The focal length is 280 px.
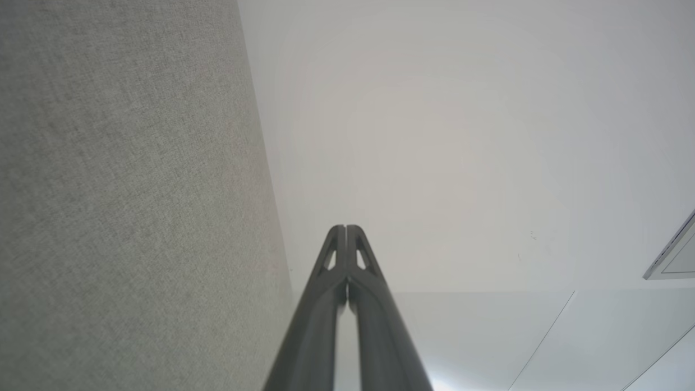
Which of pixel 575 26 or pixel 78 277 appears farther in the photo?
pixel 575 26

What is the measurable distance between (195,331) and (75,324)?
10.5 centimetres

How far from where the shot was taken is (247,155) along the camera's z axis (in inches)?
13.34

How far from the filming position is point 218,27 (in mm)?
278

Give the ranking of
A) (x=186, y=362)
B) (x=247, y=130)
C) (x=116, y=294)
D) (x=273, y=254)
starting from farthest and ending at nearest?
(x=273, y=254)
(x=247, y=130)
(x=186, y=362)
(x=116, y=294)

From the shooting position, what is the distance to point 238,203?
0.30 metres

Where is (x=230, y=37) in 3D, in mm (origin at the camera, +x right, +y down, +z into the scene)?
(-135, -180, 307)

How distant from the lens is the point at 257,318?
1.163ft

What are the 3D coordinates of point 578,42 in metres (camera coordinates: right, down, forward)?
(0.337, -0.223, 0.379)

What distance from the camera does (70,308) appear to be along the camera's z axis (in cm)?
13.5

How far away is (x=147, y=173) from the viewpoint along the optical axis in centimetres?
17.9

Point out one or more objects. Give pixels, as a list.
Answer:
- pale wall (469, 134)

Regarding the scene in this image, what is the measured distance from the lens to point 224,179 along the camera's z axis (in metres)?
0.28

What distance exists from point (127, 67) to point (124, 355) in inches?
6.93

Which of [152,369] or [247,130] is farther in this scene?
[247,130]

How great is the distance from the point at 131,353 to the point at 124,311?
29mm

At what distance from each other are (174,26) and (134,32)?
4.6 cm

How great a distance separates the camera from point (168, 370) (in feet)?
0.66
